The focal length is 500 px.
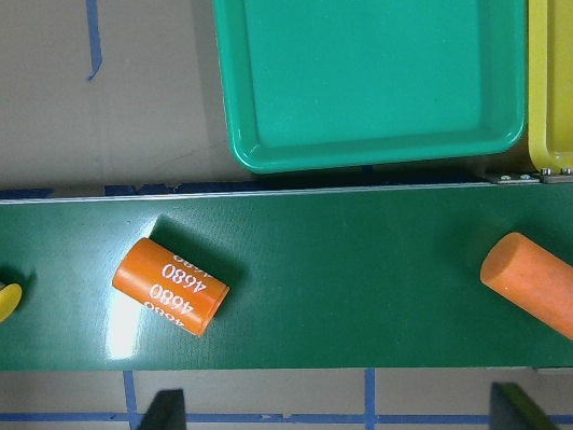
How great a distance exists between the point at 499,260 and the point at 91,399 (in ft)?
1.400

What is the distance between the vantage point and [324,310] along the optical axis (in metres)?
0.407

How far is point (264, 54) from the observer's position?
442 mm

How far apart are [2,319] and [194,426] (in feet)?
0.713

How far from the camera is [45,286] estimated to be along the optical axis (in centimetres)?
43.0

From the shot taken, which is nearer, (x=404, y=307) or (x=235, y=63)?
(x=404, y=307)

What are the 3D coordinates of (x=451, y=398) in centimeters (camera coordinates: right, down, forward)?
(16.2, 18.0, 48.8)

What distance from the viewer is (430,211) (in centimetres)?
38.4

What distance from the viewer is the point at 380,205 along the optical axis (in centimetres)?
38.7

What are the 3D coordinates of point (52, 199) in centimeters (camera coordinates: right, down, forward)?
(-19.2, -1.2, 41.5)

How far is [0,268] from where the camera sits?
432mm

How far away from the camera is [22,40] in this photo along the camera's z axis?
0.467m

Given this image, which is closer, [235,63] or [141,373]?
[235,63]

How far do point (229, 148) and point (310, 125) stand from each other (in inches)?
3.06

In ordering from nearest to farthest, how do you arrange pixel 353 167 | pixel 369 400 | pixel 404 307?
pixel 404 307
pixel 353 167
pixel 369 400

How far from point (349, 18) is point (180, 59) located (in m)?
0.155

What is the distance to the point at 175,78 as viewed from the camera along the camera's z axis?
45.9 centimetres

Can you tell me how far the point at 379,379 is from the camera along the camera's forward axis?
491 mm

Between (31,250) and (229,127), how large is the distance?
0.196 m

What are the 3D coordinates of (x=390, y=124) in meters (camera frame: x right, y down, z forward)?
(0.092, -0.080, 0.442)

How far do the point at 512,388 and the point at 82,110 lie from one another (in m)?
0.446

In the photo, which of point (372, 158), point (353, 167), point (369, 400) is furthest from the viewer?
point (369, 400)

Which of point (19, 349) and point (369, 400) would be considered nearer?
point (19, 349)
